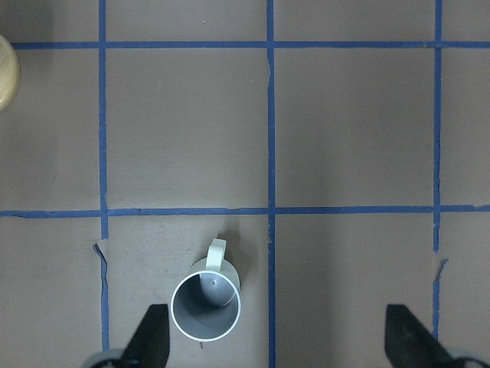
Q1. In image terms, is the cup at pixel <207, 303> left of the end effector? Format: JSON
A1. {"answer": true}

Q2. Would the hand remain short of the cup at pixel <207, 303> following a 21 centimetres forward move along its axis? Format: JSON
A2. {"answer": true}

